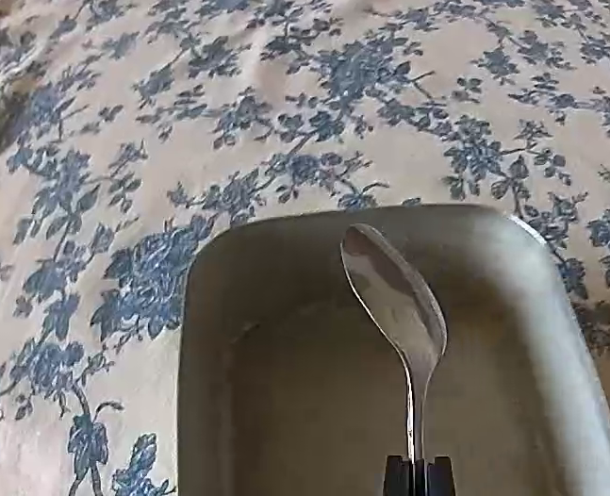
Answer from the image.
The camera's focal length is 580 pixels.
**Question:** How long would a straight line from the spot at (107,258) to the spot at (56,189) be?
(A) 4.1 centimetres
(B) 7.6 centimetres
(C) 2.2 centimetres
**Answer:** B

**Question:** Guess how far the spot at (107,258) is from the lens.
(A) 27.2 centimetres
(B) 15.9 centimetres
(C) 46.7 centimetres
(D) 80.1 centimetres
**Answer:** A

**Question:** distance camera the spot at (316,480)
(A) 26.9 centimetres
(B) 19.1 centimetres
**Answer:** B

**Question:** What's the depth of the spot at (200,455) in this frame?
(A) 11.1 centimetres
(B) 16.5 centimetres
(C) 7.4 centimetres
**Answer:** B

